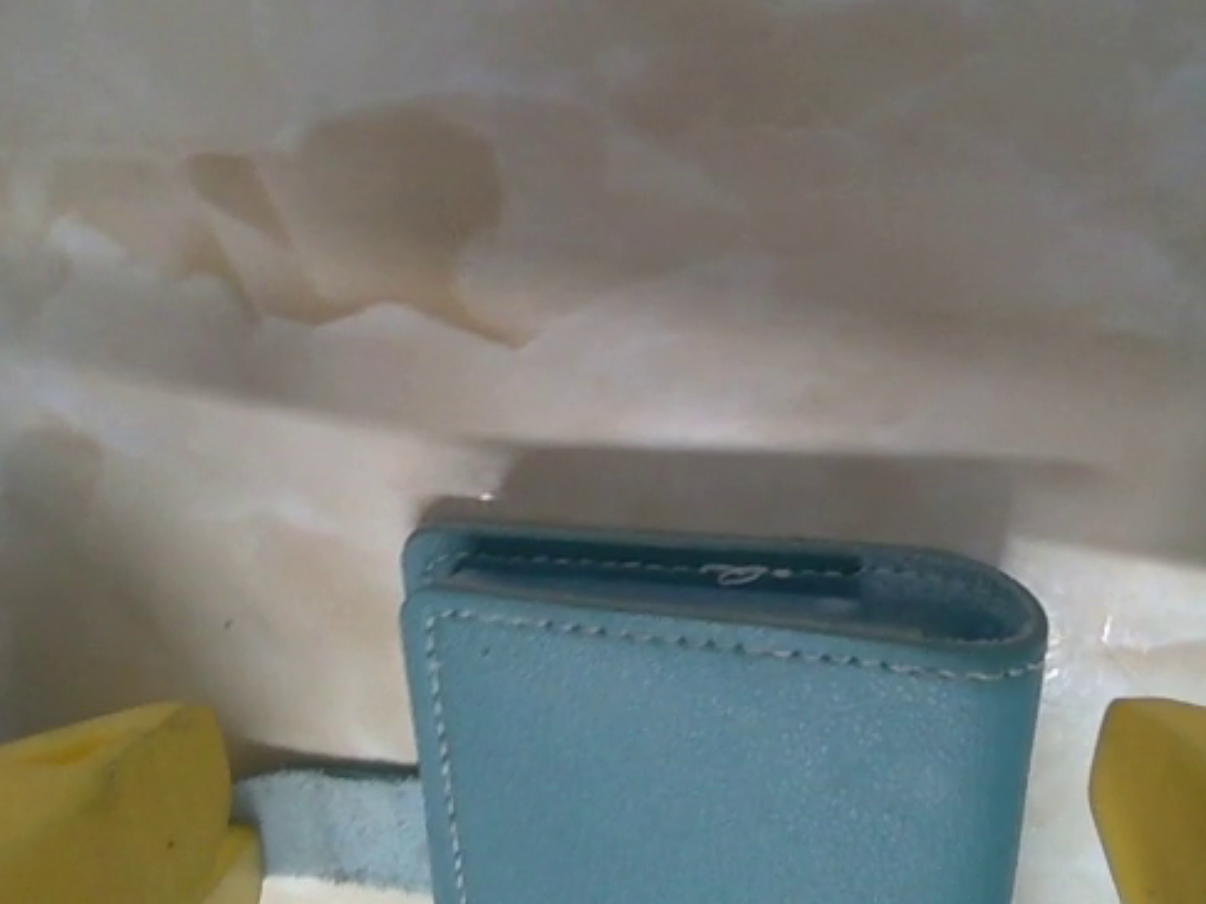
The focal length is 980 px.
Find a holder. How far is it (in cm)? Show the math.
Location: (716, 769)
Edges: (417, 739), (1033, 739)
Size in the image = 1033 - 417 = 616 px
Physical size ≈ 7.0 cm
Distance = focal length × physical size / size in the image = 980 × 7.0 / 616 = 11.1 cm
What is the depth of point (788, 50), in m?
0.10
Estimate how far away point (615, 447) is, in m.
0.12
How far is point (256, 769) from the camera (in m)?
0.15
